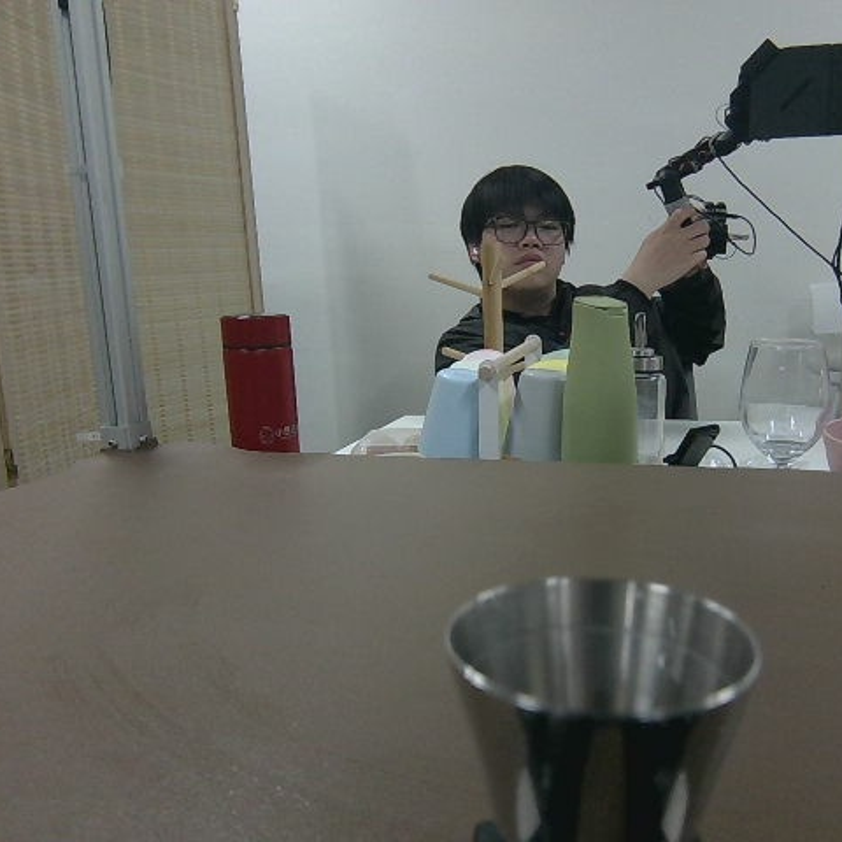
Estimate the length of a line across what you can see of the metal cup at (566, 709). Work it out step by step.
True size: about 4.5 cm
Opposite edges: (465, 709), (742, 709)
Size in the image = 742 - 465 = 277 px
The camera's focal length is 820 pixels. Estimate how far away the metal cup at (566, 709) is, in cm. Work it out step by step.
Distance = focal length * true size / size in the image = 820 * 4.5 / 277 = 13.3 cm
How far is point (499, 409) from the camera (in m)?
0.771
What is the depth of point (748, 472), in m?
0.641
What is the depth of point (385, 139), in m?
2.540
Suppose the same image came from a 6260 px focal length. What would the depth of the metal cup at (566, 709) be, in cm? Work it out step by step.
Distance = focal length * true size / size in the image = 6260 * 4.5 / 277 = 101.7 cm
